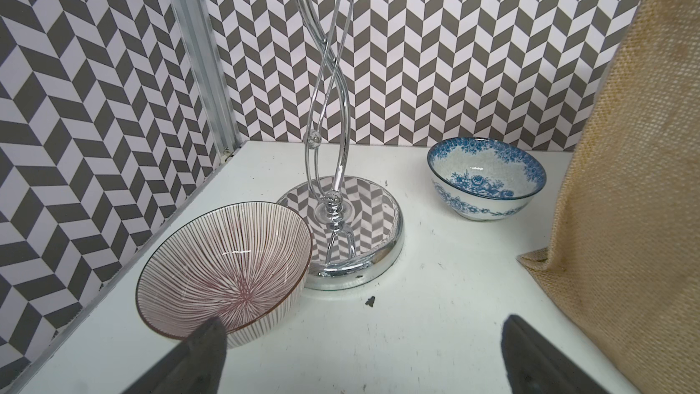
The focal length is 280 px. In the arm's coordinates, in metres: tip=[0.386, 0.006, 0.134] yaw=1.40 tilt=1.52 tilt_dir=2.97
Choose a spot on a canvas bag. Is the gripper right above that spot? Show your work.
Canvas bag: at (631, 267)
Going straight down, the gripper lands: below the picture
Offset right in the picture ≈ 0.178 m
Offset up in the picture ≈ 0.060 m
Picture right, in the arm's axes = (cos(yaw), sin(yaw)) = (cos(1.40), sin(1.40)) = (0.170, 0.985)
Picture up, in the arm's axes = (-sin(yaw), cos(yaw)) = (-0.985, 0.170)
Move = offset right × picture right + offset up × picture up = 0.178 × (0.170, 0.985) + 0.060 × (-0.985, 0.170) = (-0.029, 0.186) m
New position = tip + move = (0.386, 0.006) + (-0.029, 0.186) = (0.357, 0.192) m
Length of the move = √((-0.029)² + 0.186²) = 0.188 m
Lined up (within 0.02 m)? 0.188 ≥ 0.02, so no
